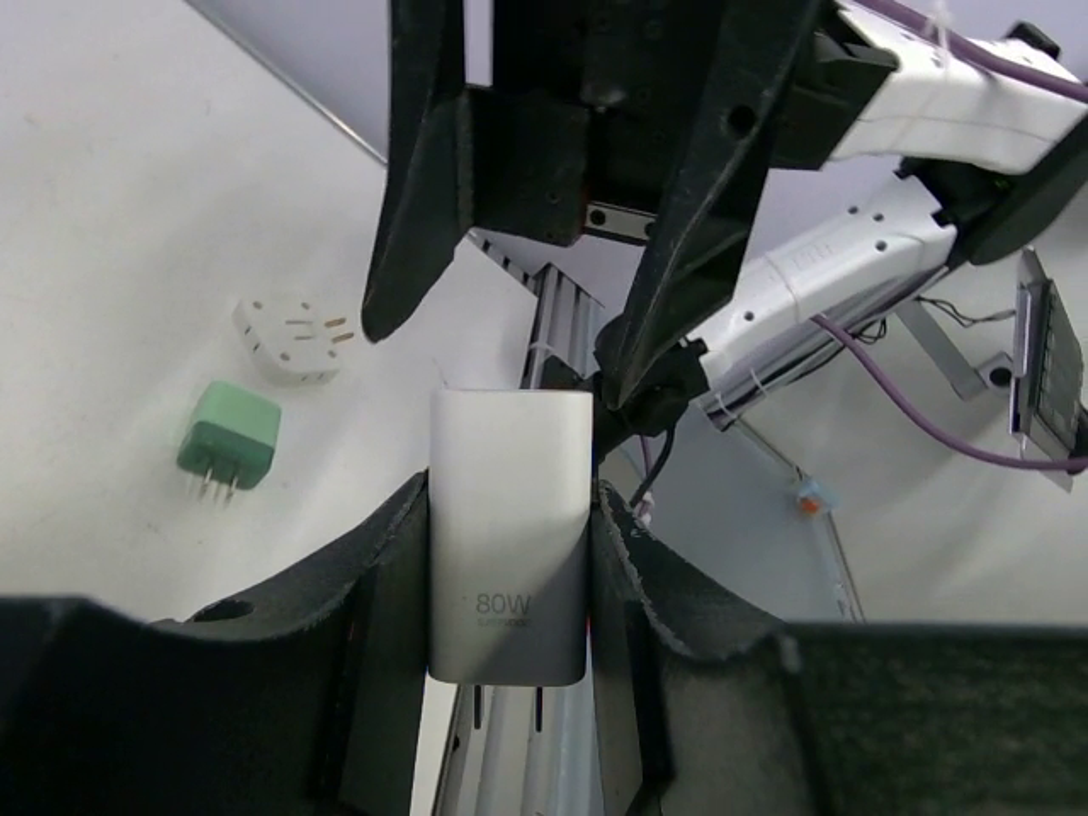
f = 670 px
> Can you tell how far the plug is from the camera (centimetres)?
12.2 centimeters
> How wide does the plug measure (centimetres)?
2.9 centimeters
> The plug, length end to end (centimetres)?
5.4 centimeters
